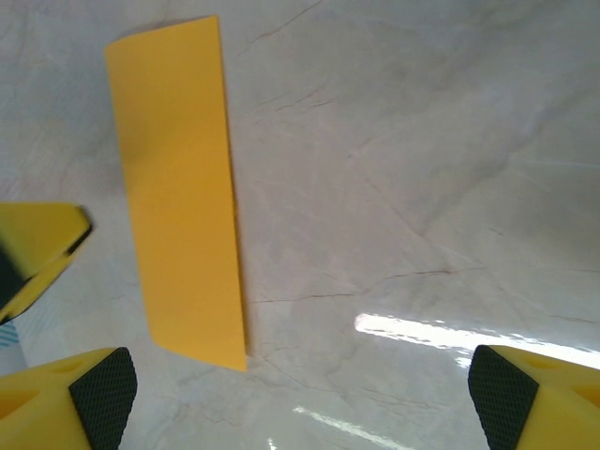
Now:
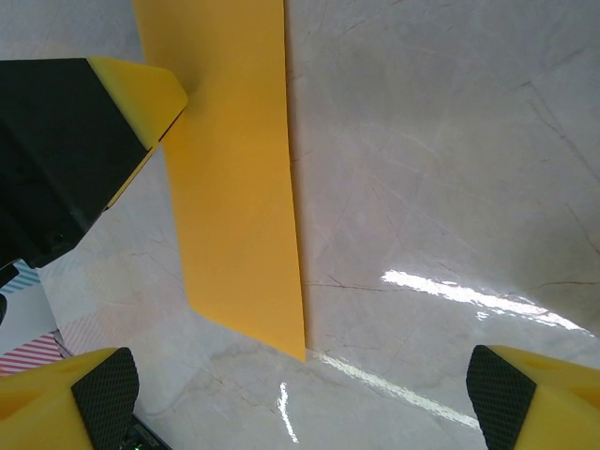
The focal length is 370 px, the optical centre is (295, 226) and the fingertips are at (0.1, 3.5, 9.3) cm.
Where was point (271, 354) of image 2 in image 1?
[225, 369]
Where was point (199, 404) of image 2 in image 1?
[170, 434]
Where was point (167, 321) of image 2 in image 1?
[140, 357]
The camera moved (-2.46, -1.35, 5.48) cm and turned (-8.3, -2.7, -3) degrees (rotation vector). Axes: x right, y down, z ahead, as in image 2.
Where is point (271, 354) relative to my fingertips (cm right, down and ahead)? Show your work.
Same point in image 1: (225, 369)
Lens distortion: small
Without the rotation = (225, 369) rotated by (8.3, 2.7, 3) degrees = (240, 306)
Disparity in y = 306 - 354 = -48 px
Pixels from centre = 306 - 226 = 80 px
Depth = (focal length * move down - pixels from centre * move ahead) / disparity = (370 * (-1.35) - 80 * 5.48) / (-48) = (-499.5 - 438.4) / (-48) = -937.9 / (-48) = 19.5 cm
Right of the camera = (x - centre x) * depth / focal length = (271 - 295) * 19.5 / 370 = -1.3 cm
Down from the camera = (y - centre y) * depth / focal length = (354 - 226) * 19.5 / 370 = 6.7 cm
Offset = (right, down, depth) - fingertips = (-1.3, 6.7, 19.5) - (0.1, 3.5, 9.3) = (-1.4, 3.2, 10.2) cm
Would closing now pinch that exact spot? no
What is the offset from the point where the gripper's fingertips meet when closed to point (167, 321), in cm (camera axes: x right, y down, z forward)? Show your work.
Same point in image 1: (140, 357)
Lens distortion: small
Without the rotation = (140, 357) rotated by (8.3, 2.7, 3) degrees = (161, 290)
Disparity in y = 290 - 321 = -31 px
Pixels from centre = 290 - 226 = 64 px
Depth = (focal length * move down - pixels from centre * move ahead) / disparity = (370 * (-1.35) - 64 * 5.48) / (-31) = (-499.5 - 350.72) / (-31) = -850.22 / (-31) = 27.4 cm
Right of the camera = (x - centre x) * depth / focal length = (167 - 295) * 27.4 / 370 = -9.5 cm
Down from the camera = (y - centre y) * depth / focal length = (321 - 226) * 27.4 / 370 = 7.0 cm
Offset = (right, down, depth) - fingertips = (-9.5, 7.0, 27.4) - (0.1, 3.5, 9.3) = (-9.6, 3.5, 18.1) cm
Would closing now pinch that exact spot? no
